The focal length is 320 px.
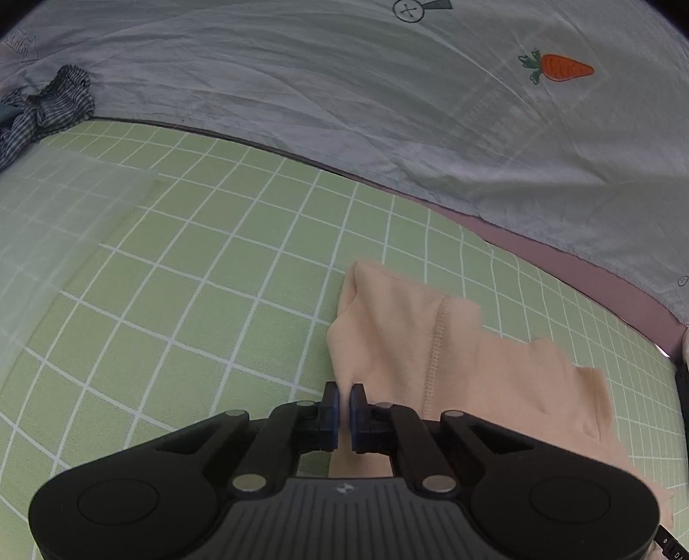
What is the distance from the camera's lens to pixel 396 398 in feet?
0.536

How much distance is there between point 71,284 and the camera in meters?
0.159

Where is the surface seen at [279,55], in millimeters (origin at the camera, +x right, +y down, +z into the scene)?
(-63, -256, 238)

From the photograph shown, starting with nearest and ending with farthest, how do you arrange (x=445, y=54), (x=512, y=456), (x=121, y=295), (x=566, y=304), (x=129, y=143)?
(x=512, y=456)
(x=121, y=295)
(x=445, y=54)
(x=129, y=143)
(x=566, y=304)

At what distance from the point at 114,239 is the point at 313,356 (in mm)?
170

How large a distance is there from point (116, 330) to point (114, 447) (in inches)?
2.74

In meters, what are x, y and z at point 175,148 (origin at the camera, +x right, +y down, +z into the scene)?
(-0.170, -0.167, 0.261)

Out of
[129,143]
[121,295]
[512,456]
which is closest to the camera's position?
[512,456]

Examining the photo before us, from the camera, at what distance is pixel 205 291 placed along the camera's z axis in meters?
0.191

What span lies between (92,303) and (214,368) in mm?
96

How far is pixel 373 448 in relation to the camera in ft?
0.321

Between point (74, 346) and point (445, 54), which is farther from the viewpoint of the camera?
point (445, 54)

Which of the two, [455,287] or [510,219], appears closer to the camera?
[455,287]

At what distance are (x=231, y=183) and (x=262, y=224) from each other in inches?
2.36

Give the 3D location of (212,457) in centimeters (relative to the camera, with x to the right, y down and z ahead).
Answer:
(-3.1, 3.4, 6.7)

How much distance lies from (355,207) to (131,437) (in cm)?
25.1

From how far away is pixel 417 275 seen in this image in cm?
25.6

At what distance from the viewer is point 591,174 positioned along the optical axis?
0.244 metres

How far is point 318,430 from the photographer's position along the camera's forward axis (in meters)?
0.096

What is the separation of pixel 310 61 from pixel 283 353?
0.273 m

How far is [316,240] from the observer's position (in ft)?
0.797

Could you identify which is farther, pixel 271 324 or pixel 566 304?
pixel 566 304

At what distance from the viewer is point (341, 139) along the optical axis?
28.8 cm
